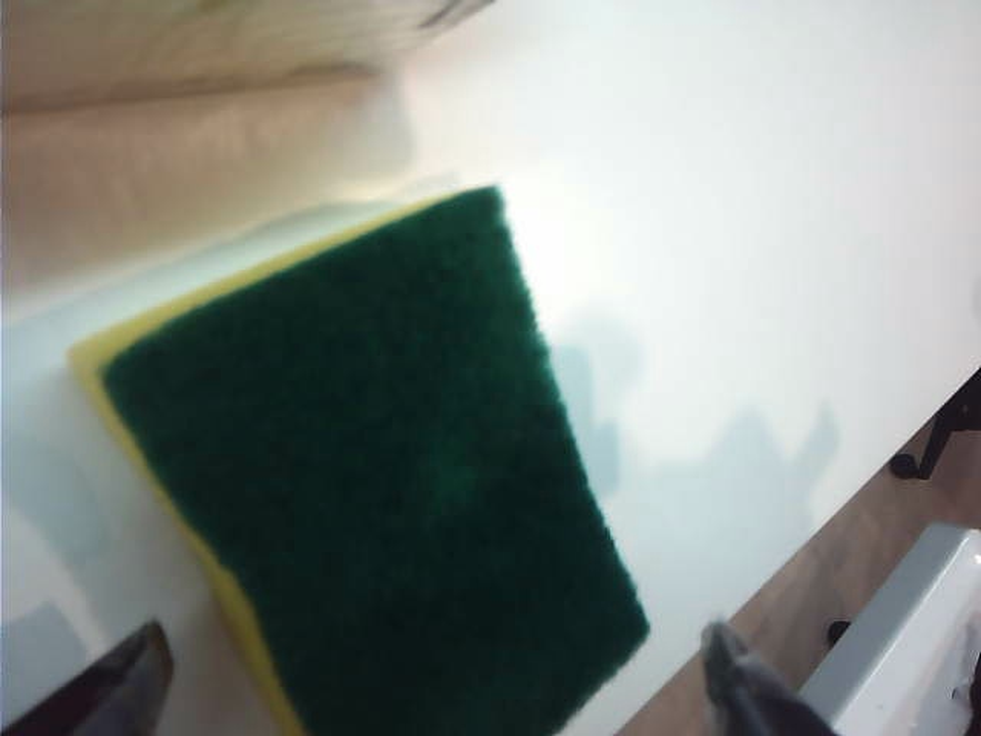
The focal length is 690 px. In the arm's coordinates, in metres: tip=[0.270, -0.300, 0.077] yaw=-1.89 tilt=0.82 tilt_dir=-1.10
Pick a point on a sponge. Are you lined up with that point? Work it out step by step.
Sponge: pixel (382, 491)
Spot straight below the gripper: (367, 609)
Gap right in the image ≈ 0.001 m
Gap up in the image ≈ 0.018 m
Image right, in the arm's axes = (cos(yaw), sin(yaw)) = (cos(-1.89), sin(-1.89)) = (-0.314, -0.949)
Image up, in the arm's axes = (-sin(yaw), cos(yaw)) = (0.949, -0.314)
Move = gap right * image right + gap up * image up = 0.001 * (-0.314, -0.949) + 0.018 * (0.949, -0.314) = (0.017, -0.007) m
New position = tip + move = (0.270, -0.300) + (0.017, -0.007) = (0.287, -0.307) m
Distance to move = sqrt(0.017^2 + (-0.007)^2) = 0.018 m
Lined up (within 0.02 m)? 0.018 < 0.02, so yes
